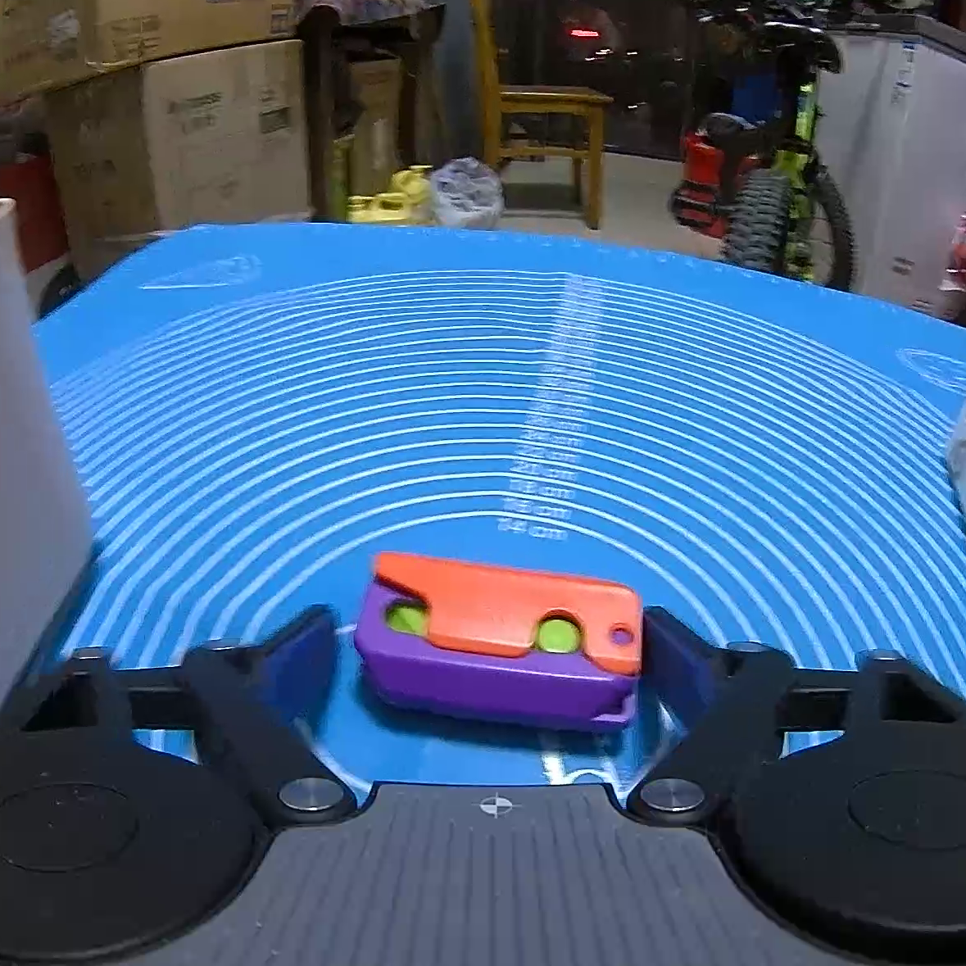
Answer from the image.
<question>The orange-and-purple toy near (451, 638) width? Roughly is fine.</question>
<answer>Approx. 4 centimeters</answer>
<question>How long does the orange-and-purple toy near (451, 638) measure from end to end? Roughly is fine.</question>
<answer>Approx. 7 centimeters</answer>
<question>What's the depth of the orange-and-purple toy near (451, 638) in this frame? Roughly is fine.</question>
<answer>Approx. 14 centimeters</answer>
